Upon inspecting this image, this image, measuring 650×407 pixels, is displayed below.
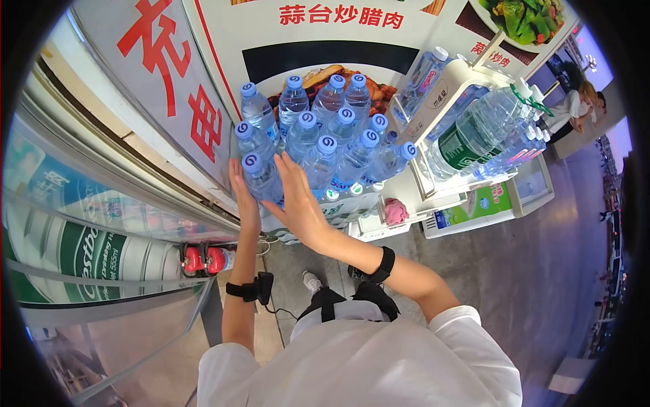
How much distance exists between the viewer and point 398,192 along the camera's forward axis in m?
0.77

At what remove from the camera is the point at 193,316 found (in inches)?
44.98

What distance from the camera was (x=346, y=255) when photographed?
322 mm

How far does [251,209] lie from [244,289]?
0.16 metres

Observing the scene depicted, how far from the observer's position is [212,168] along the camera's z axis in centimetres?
32.9

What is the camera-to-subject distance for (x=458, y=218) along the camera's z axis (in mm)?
1038

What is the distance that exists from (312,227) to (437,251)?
1595 mm

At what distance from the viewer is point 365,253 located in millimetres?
322

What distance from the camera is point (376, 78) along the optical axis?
1.372ft

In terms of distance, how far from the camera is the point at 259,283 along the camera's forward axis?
0.38 meters

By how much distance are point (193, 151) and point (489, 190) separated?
1.11 metres

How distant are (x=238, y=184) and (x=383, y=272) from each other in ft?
0.96

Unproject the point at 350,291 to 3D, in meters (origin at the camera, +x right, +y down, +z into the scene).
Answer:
(0.214, 0.606, 1.362)

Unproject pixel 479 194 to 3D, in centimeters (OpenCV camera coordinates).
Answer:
(79.2, -4.8, 80.9)

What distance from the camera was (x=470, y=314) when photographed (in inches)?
8.11

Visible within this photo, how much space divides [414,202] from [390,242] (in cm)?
80.1

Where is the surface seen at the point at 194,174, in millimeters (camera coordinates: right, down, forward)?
(-198, -48, 285)
